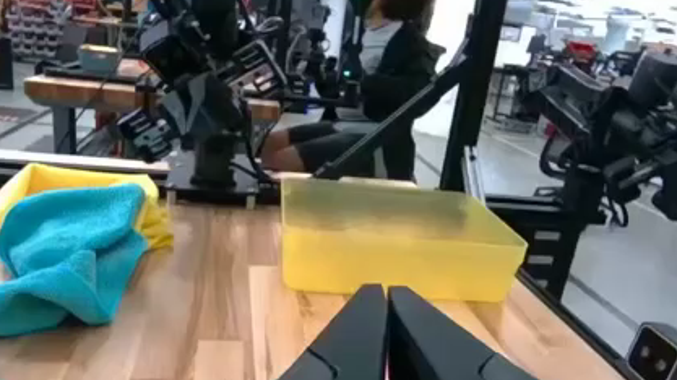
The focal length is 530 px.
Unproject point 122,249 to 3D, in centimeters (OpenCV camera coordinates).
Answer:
(-20.6, 5.7, 50.1)

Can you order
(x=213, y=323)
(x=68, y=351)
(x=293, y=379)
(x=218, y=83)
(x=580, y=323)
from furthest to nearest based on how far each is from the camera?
(x=218, y=83), (x=580, y=323), (x=213, y=323), (x=68, y=351), (x=293, y=379)

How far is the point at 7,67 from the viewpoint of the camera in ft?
19.153

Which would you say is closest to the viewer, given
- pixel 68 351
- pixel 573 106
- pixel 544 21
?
pixel 68 351

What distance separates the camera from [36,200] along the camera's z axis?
53.6 centimetres

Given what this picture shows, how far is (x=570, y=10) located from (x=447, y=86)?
4.781 meters

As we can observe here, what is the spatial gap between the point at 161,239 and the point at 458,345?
558 millimetres

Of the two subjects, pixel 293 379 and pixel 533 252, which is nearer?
pixel 293 379

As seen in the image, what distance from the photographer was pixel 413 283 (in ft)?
1.774

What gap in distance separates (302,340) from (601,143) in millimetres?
627

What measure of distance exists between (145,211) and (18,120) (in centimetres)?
476.4

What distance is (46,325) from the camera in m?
0.408

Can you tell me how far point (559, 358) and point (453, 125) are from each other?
422 millimetres

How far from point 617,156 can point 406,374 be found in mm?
873

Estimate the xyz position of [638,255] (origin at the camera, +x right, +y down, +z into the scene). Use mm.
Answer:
(2006, 439, 3446)

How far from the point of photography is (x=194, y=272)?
21.45 inches

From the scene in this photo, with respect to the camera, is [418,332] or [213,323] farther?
[213,323]

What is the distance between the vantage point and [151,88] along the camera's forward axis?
174.9 centimetres

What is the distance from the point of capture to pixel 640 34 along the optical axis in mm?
4763

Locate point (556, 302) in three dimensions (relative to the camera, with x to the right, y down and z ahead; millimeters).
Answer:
(243, 126, 577)

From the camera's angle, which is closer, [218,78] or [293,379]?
[293,379]

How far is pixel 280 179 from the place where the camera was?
791 millimetres

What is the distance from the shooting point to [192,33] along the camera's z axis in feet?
2.152
